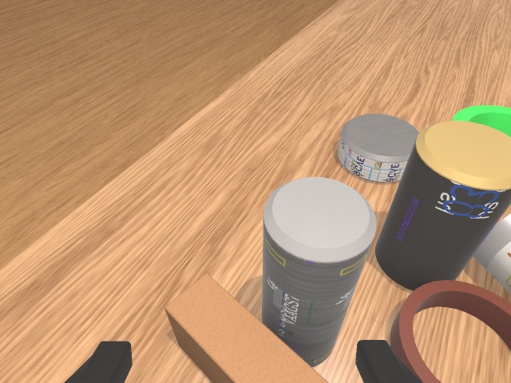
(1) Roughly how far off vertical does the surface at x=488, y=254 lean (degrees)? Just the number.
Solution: 1
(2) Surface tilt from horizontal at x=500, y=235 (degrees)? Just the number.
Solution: 57
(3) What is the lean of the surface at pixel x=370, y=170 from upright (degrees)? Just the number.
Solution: 0
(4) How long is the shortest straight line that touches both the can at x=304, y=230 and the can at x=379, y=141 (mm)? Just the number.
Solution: 155
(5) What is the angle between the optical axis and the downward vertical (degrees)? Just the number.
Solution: 45
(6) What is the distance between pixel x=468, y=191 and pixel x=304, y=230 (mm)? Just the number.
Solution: 111
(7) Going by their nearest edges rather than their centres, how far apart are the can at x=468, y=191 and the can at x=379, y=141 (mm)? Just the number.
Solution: 61
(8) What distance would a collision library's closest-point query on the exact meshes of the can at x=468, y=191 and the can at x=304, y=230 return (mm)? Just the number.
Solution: 61
